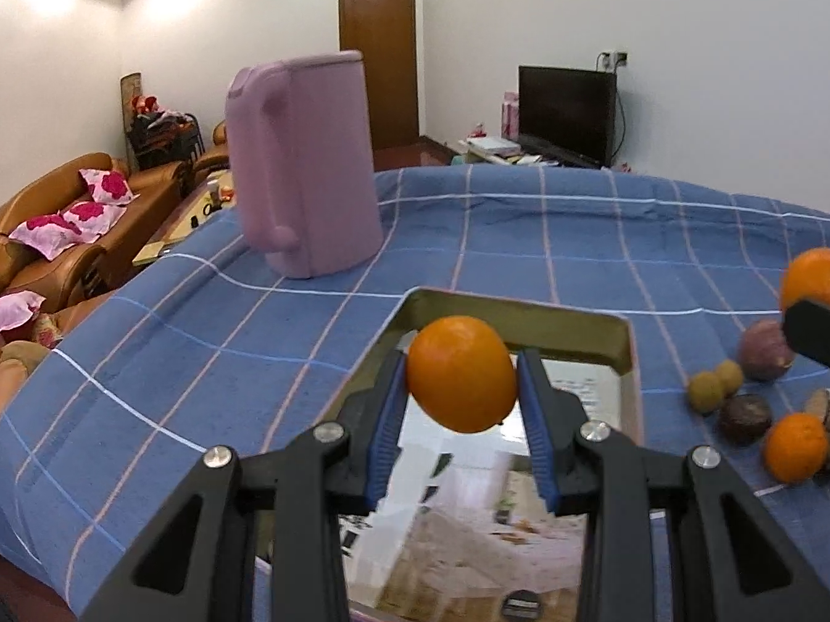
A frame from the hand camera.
Q1. quick q: the pink kettle or the orange at (460, 371), which is smaller in real life?
A1. The orange.

Q2. If the orange at (460, 371) stays put, which way does the pink kettle go to reach it, right or left?
A2. Right.

Q3. Toward the orange at (460, 371) in the image: is the pink kettle moved up or down?
A3. Down.

Q4. Is the pink kettle positioned nearer to the camera than the orange at (460, 371), or farther away from it? Answer with closer or farther.
A4. Farther.

